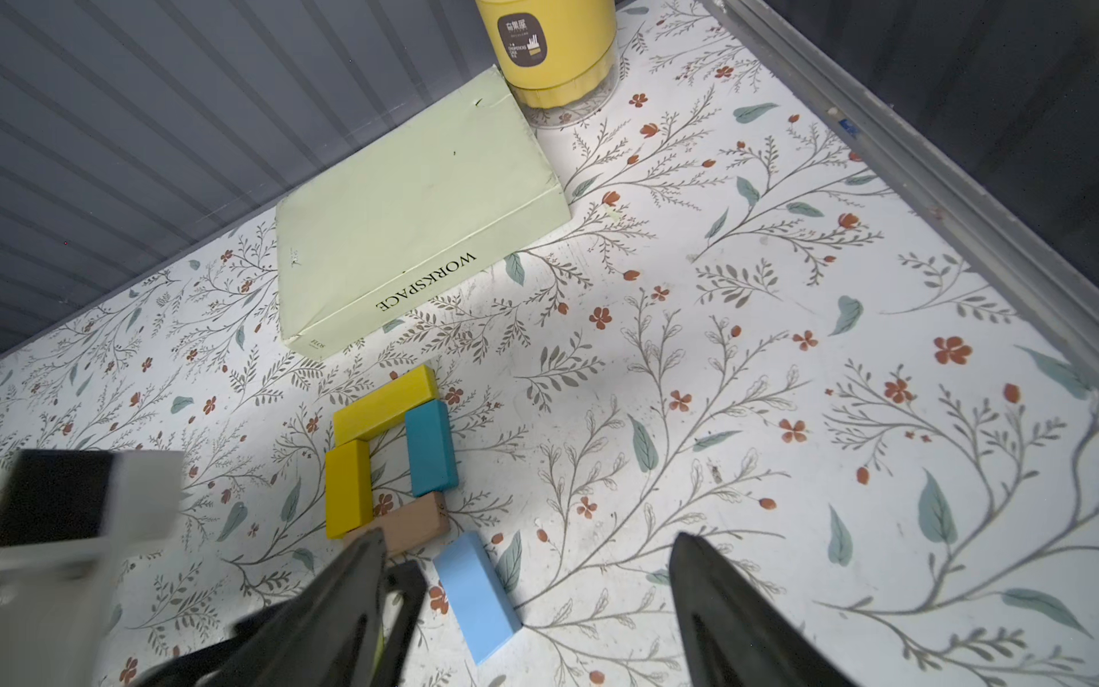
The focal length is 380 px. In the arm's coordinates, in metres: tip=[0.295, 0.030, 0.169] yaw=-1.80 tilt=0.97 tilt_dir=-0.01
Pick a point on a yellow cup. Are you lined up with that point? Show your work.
Yellow cup: at (547, 47)
Where the gripper would land if lowered vertically: (616, 553)
Offset right in the image: about -0.014 m
Offset up in the image: about 0.345 m
Image right, in the arm's axes = (cos(yaw), sin(yaw)) = (cos(-1.80), sin(-1.80)) = (-0.227, -0.974)
Image up, in the arm's axes = (-sin(yaw), cos(yaw)) = (0.974, -0.227)
Move = offset right * image right + offset up * image up = -0.014 * (-0.227, -0.974) + 0.345 * (0.974, -0.227) = (0.339, -0.065) m
Goal = tip + move = (0.295, 0.030) + (0.339, -0.065) = (0.634, -0.035) m
Length of the move = sqrt(0.339^2 + (-0.065)^2) = 0.345 m
Lined up (within 0.02 m)? 0.345 >= 0.02, so no
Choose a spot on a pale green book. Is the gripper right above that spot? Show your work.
Pale green book: at (416, 202)
Where the gripper would land if lowered vertically: (616, 553)
Offset right in the image: about -0.148 m
Offset up in the image: about 0.261 m
Image right, in the arm's axes = (cos(yaw), sin(yaw)) = (cos(-1.80), sin(-1.80)) = (-0.227, -0.974)
Image up, in the arm's axes = (-sin(yaw), cos(yaw)) = (0.974, -0.227)
Move = offset right * image right + offset up * image up = -0.148 * (-0.227, -0.974) + 0.261 * (0.974, -0.227) = (0.288, 0.085) m
Goal = tip + move = (0.295, 0.030) + (0.288, 0.085) = (0.583, 0.115) m
Length of the move = sqrt(0.288^2 + 0.085^2) = 0.300 m
Lined up (within 0.02 m)? 0.300 >= 0.02, so no
